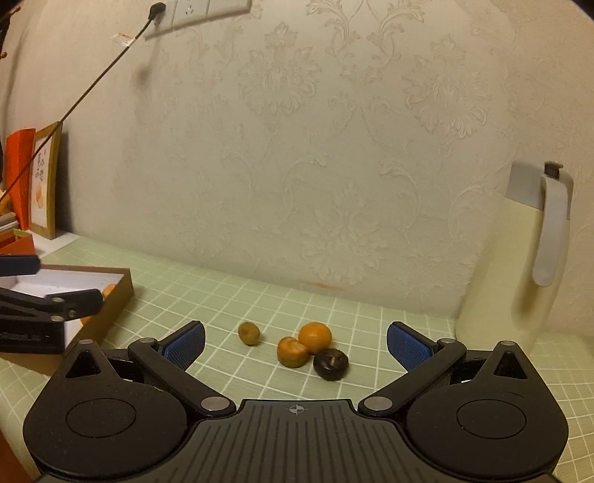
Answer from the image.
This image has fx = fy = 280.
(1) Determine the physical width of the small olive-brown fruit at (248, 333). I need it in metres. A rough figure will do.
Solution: 0.03
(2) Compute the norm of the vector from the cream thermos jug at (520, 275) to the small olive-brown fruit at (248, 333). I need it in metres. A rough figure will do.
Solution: 0.33
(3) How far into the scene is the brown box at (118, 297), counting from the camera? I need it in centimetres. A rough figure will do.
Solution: 34
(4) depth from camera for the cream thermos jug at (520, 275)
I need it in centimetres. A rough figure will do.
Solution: 24
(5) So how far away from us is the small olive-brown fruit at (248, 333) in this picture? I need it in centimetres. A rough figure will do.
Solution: 32
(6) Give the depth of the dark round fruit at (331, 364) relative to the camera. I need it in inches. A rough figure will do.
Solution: 11
